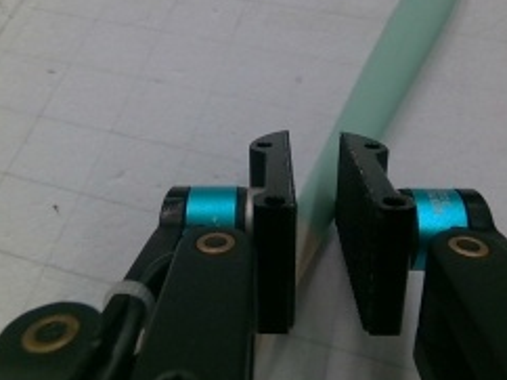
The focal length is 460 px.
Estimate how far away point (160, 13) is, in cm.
15.2
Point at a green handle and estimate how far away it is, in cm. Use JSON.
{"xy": [422, 11], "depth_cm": 13.4}
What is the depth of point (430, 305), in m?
0.070
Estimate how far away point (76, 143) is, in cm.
12.8
